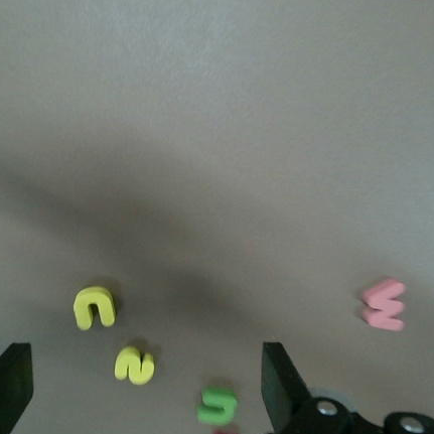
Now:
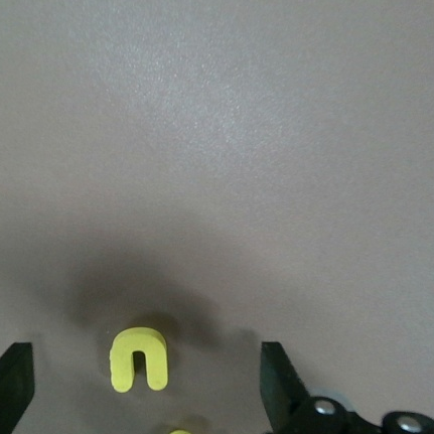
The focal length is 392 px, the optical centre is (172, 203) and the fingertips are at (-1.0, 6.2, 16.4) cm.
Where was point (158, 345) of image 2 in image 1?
[106, 300]
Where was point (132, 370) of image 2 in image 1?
[90, 315]
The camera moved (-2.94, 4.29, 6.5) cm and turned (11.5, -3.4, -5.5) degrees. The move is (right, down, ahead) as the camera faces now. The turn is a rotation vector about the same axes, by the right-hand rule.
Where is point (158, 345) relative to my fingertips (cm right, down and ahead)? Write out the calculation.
Same point in image 1: (106, 300)
Lens distortion: small
Corrected for the turn = (106, 300) rotated by (-11.5, 3.4, 5.5) degrees = (112, 381)
Shift in x = 112 - 158 = -46 px
Pixels from centre = 112 - 172 = -60 px
Depth = (focal length * move right - pixels from centre * move ahead) / shift = (392 * (-2.94) - (-60) * 6.5) / (-46) = (-1152.48 - (-390)) / (-46) = -762.48 / (-46) = 16.6 cm
Right of the camera = (x - centre x) * depth / focal length = (158 - 172) * 16.6 / 392 = -0.6 cm
Down from the camera = (y - centre y) * depth / focal length = (345 - 203) * 16.6 / 392 = 6.0 cm
From the fingertips = (right, down, depth) - fingertips = (-0.6, 6.0, 16.6) - (-1.0, 6.2, 16.4) = (0.4, -0.2, 0.2) cm
Between the fingers? yes
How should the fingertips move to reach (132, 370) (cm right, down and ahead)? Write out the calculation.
Same point in image 1: (90, 315)
Lens distortion: small
Corrected for the turn = (90, 315) rotated by (-11.5, 3.4, 5.5) degrees = (94, 396)
Shift in x = 94 - 132 = -38 px
Pixels from centre = 94 - 172 = -78 px
Depth = (focal length * move right - pixels from centre * move ahead) / shift = (392 * (-2.94) - (-78) * 6.5) / (-38) = (-1152.48 - (-507)) / (-38) = -645.48 / (-38) = 17.0 cm
Right of the camera = (x - centre x) * depth / focal length = (132 - 172) * 17.0 / 392 = -1.7 cm
Down from the camera = (y - centre y) * depth / focal length = (370 - 203) * 17.0 / 392 = 7.2 cm
From the fingertips = (right, down, depth) - fingertips = (-1.7, 7.2, 17.0) - (-1.0, 6.2, 16.4) = (-0.7, 1.0, 0.6) cm
Between the fingers? maybe
